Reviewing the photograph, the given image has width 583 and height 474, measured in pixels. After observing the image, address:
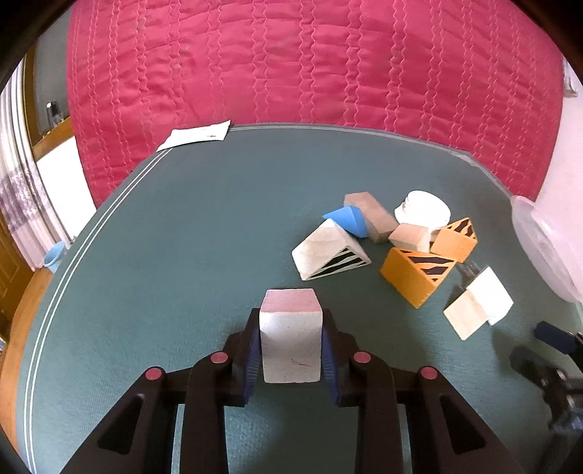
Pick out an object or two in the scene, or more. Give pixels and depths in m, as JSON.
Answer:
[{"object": "plain white block", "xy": [290, 346], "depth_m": 0.102}, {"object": "red quilt", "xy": [292, 62], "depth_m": 0.343}, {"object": "green table mat", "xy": [182, 255], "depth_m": 0.177}, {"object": "paper sheet", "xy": [197, 137], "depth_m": 0.381}, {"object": "white striped wedge", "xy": [328, 252], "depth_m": 0.153}, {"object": "brown block", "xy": [372, 215], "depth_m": 0.192}]

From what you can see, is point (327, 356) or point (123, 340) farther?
point (123, 340)

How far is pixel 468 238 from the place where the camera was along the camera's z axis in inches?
6.03

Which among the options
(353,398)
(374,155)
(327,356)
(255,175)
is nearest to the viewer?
(353,398)

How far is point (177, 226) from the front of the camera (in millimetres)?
202

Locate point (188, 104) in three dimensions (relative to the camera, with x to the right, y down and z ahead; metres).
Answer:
(-0.242, -0.353, 0.394)

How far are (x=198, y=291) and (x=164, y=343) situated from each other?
0.152ft

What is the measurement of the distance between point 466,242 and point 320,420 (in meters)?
0.182

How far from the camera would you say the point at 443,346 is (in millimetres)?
122

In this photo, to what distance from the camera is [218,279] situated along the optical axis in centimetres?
16.0

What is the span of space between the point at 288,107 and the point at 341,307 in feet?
1.488

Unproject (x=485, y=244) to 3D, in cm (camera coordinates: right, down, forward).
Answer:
(22.7, -1.3, 19.3)

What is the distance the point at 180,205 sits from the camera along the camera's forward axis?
0.750ft

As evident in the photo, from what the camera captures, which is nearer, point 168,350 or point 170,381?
point 170,381

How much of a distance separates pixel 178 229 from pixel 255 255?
0.089 metres

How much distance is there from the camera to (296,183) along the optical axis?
0.831ft

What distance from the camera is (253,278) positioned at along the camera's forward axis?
0.162m

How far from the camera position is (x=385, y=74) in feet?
1.130
